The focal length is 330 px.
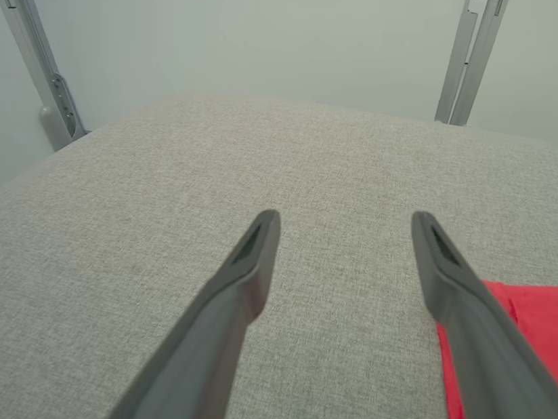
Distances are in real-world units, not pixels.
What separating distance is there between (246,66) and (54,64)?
22.07 inches

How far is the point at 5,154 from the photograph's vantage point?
685mm

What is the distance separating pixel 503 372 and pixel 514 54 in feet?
2.477

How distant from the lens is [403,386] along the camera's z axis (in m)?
0.164

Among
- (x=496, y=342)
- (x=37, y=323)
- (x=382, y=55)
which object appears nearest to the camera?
(x=496, y=342)

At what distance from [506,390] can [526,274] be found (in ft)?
0.650

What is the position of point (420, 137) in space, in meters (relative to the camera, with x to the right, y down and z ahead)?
(0.164, -0.084, 0.361)

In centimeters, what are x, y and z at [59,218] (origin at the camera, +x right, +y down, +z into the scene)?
(-16.8, 0.7, 28.3)

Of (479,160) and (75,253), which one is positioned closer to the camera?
(75,253)

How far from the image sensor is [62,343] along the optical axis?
0.668 ft

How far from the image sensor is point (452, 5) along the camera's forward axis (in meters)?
0.568

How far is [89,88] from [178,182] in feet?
2.838

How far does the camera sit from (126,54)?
88.4 centimetres

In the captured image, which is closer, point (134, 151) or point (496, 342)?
point (496, 342)

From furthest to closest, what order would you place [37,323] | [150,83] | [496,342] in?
[150,83]
[37,323]
[496,342]

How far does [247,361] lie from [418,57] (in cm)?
68.7

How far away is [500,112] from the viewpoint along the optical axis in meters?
0.648

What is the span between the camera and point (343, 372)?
173 millimetres

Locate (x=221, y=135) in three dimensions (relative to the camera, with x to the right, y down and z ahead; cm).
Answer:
(-6.1, -8.1, 37.3)

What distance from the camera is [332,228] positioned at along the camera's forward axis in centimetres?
24.7

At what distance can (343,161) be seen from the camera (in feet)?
1.040

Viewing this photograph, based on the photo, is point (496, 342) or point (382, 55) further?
point (382, 55)

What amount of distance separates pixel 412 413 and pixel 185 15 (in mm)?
866
